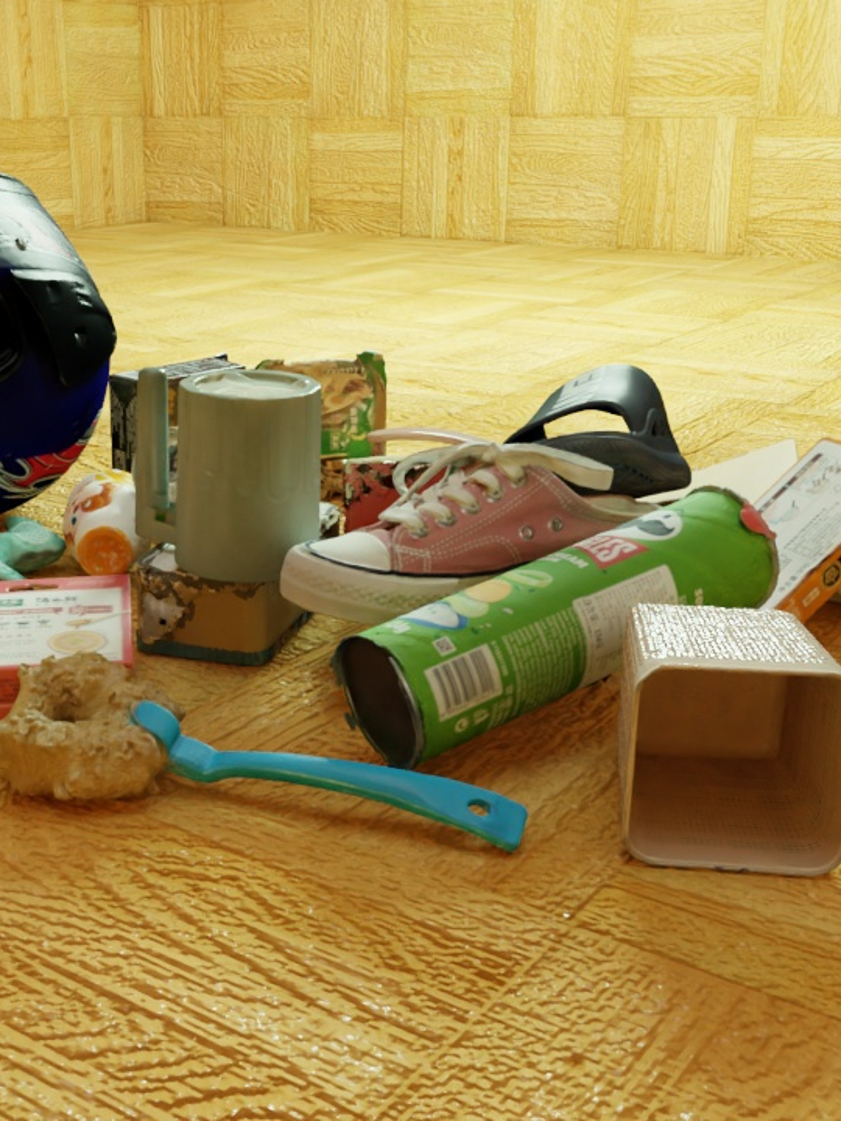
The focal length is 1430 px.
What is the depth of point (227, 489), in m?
0.767
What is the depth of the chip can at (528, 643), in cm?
70.9
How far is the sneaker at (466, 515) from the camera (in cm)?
78.3
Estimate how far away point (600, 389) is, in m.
0.896
